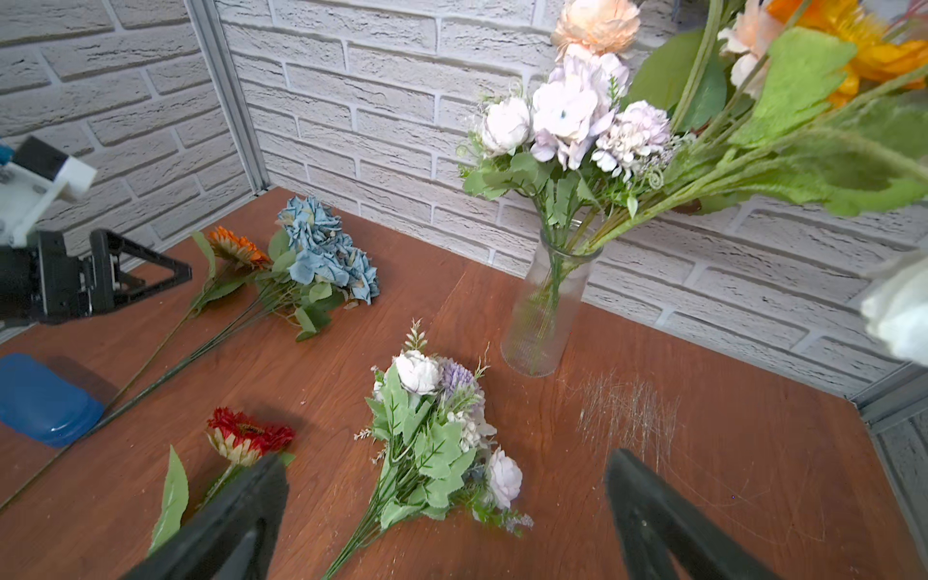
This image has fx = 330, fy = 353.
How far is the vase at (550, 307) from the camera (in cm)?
40.0
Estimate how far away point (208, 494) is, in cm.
33.4
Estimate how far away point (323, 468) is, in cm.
36.9
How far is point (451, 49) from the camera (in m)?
0.472
